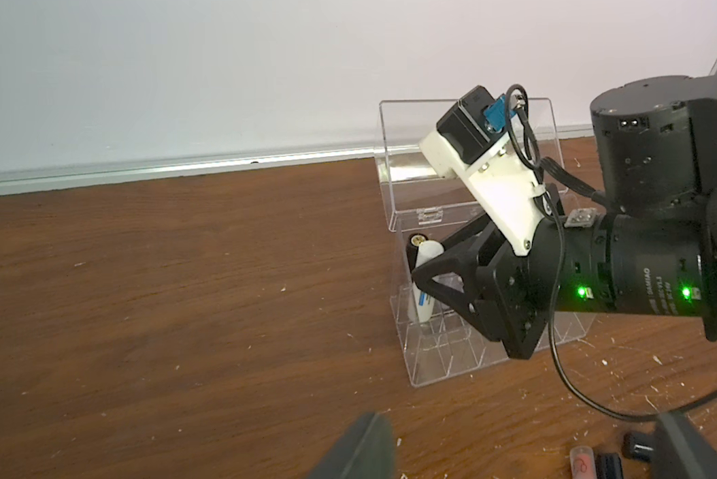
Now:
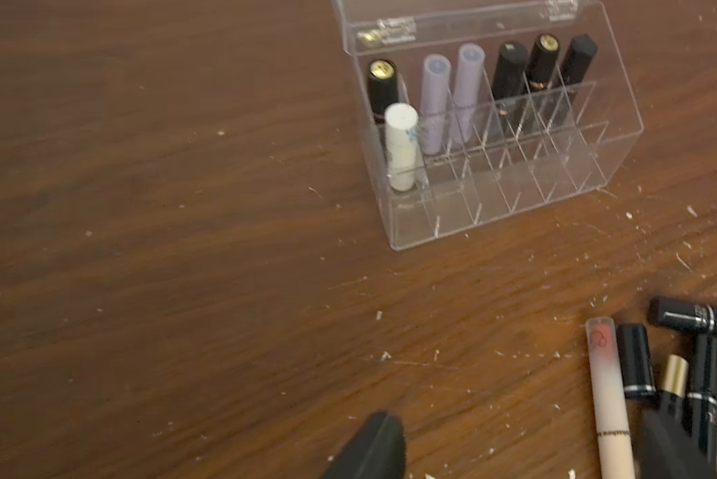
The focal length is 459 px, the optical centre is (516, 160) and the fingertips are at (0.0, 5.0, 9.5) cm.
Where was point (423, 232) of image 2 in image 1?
[437, 372]
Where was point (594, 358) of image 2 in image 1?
out of view
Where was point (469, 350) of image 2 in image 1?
[472, 475]
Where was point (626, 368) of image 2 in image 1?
out of view
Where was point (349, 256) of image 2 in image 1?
[377, 391]
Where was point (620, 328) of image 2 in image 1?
[598, 457]
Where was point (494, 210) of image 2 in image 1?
[494, 355]
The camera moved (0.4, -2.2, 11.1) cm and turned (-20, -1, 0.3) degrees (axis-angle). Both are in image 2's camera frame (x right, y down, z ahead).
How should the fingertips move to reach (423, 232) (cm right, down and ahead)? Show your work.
In image 1: (437, 372)
Lens distortion: small, but non-square pixels can throw off triangulation
Depth by eye ≈ 31.5 cm
Right of the camera ≈ -6.4 cm
Down from the camera ≈ 4.5 cm
From the fingertips = (right, down, depth) - fingertips = (-6.4, 4.5, 31.5) - (0.0, 5.0, 9.5) = (-6.4, -0.5, 22.0) cm
Between the fingers? no
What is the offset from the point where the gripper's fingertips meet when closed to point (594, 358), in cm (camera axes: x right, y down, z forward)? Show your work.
In image 1: out of view, so can't triangulate
Depth by eye ≈ 29.1 cm
Right of the camera ≈ 4.9 cm
Down from the camera ≈ 11.6 cm
From the fingertips = (right, down, depth) - fingertips = (4.9, 11.6, 29.1) - (0.0, 5.0, 9.5) = (4.9, 6.6, 19.6) cm
Between the fingers? no
